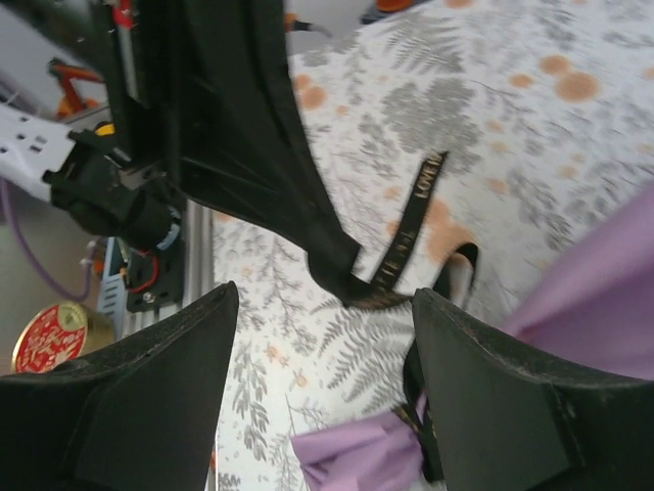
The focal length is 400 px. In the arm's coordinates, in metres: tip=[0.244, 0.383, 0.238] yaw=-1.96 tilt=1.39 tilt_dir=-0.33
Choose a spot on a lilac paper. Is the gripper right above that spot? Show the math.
Lilac paper: at (373, 454)
Spot straight below the gripper: (403, 392)
Offset right in the image ~ -0.019 m
Offset up in the image ~ -0.049 m
Image right, in the arm's axes = (cos(yaw), sin(yaw)) = (cos(-1.96), sin(-1.96)) = (-0.379, -0.925)
Image up, in the arm's axes = (-sin(yaw), cos(yaw)) = (0.925, -0.379)
Move = offset right * image right + offset up * image up = -0.019 * (-0.379, -0.925) + (-0.049) * (0.925, -0.379) = (-0.038, 0.036) m
Goal = tip + move = (0.244, 0.383) + (-0.038, 0.036) = (0.206, 0.419) m
Distance to move = sqrt((-0.038)**2 + 0.036**2) = 0.052 m
Lined up (within 0.02 m)? 0.052 >= 0.02, so no
